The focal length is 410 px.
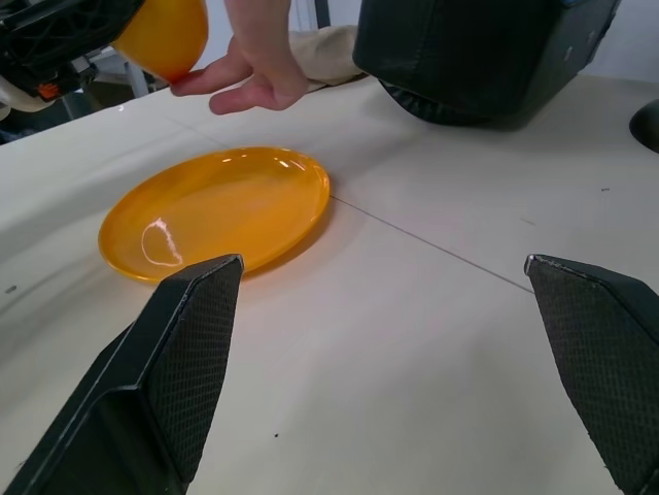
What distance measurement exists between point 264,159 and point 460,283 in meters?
0.242

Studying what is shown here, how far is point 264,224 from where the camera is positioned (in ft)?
1.099

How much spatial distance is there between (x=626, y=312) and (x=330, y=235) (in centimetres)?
25.6

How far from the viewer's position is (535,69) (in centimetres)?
36.1

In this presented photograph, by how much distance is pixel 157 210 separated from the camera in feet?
1.246

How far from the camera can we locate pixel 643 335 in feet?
0.211

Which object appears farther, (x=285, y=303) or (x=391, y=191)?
(x=391, y=191)

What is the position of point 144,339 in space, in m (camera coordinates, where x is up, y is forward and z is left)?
(-0.015, 0.063, 0.028)

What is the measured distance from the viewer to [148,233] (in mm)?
350

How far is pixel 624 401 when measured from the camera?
6.8cm

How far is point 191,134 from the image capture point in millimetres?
553

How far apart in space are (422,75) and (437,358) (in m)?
0.290

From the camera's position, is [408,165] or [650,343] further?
[408,165]

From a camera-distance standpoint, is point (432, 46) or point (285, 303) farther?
point (432, 46)

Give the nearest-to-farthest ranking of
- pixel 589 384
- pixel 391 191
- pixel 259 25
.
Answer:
pixel 589 384 → pixel 259 25 → pixel 391 191

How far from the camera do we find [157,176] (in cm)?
40.0

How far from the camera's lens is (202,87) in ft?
0.995

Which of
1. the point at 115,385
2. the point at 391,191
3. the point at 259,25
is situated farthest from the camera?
the point at 391,191

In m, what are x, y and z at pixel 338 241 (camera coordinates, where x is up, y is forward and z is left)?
(0.004, 0.313, -0.011)

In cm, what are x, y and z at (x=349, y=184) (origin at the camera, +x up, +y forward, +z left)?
(5.9, 38.1, -2.4)

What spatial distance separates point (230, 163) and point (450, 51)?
0.240 m

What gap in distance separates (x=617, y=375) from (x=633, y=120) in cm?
42.4

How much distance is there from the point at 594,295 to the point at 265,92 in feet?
0.899
